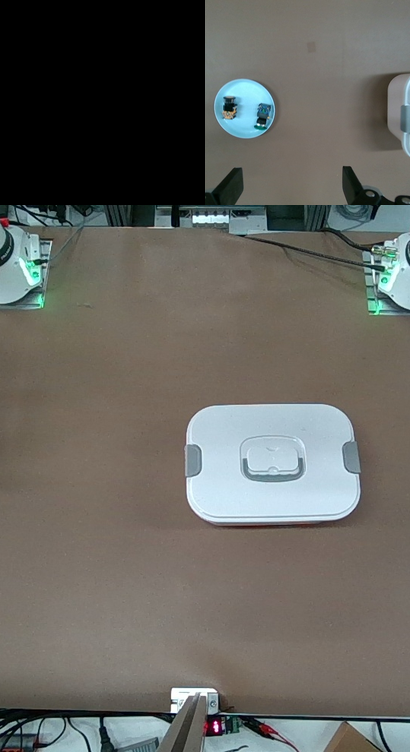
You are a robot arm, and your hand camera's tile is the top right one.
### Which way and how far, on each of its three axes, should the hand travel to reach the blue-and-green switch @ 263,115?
Left 112 millimetres, up 5 millimetres and forward 341 millimetres

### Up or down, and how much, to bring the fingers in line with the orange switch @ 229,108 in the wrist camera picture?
Up 26 millimetres

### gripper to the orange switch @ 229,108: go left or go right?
Left

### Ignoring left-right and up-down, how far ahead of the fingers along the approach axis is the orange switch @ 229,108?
About 336 millimetres

